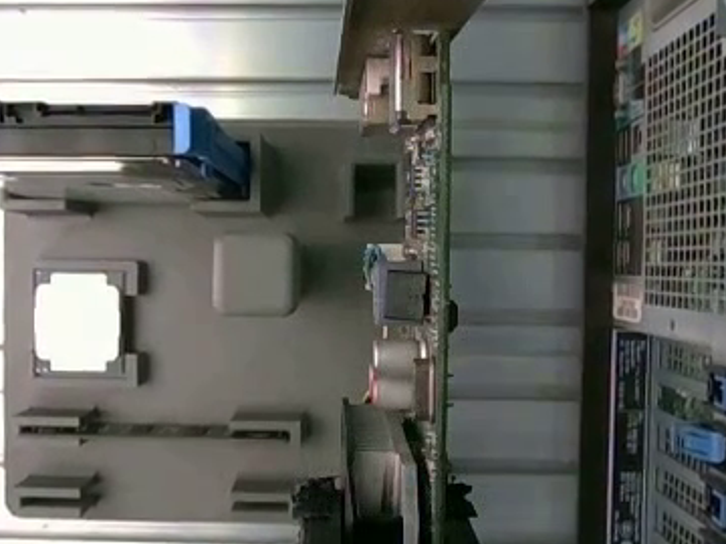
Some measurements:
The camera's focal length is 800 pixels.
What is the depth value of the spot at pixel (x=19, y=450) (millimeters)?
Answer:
roughly 410 mm
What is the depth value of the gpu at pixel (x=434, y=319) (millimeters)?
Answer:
roughly 146 mm
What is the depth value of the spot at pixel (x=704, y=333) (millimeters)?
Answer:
roughly 299 mm
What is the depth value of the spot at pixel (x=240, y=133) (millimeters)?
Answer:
roughly 414 mm
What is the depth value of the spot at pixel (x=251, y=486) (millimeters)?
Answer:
roughly 404 mm
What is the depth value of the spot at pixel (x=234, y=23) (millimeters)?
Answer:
roughly 418 mm
